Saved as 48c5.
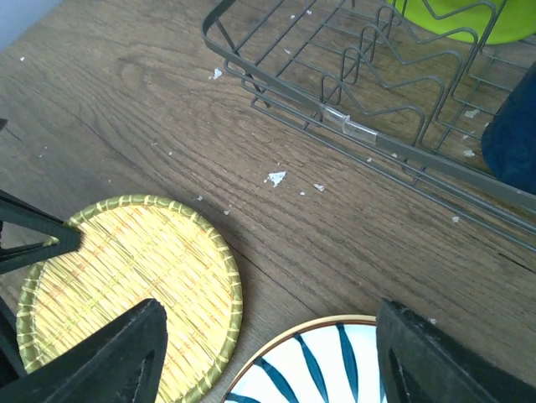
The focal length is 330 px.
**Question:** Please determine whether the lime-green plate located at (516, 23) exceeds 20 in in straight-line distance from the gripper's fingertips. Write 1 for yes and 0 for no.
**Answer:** 0

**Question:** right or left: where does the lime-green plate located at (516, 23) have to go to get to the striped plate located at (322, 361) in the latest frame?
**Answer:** left

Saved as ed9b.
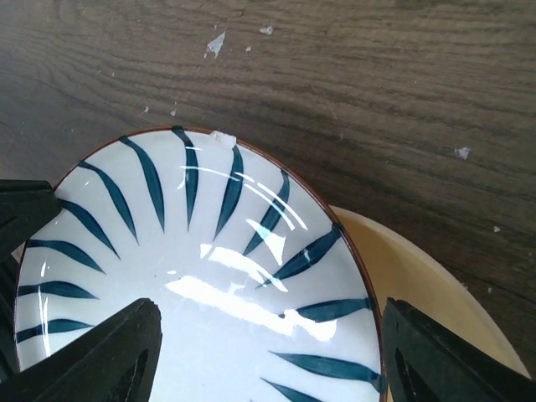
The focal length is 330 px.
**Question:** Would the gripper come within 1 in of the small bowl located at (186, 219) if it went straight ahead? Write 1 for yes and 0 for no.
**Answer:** 0

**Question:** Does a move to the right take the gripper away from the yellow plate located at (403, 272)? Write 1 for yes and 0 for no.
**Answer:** 0

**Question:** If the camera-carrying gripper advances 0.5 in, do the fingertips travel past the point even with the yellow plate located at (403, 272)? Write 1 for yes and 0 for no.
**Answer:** 0

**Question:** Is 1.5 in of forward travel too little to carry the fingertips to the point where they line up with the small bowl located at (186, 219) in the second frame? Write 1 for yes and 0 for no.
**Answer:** 1

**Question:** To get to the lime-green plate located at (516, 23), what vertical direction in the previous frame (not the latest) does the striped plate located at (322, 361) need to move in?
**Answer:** up

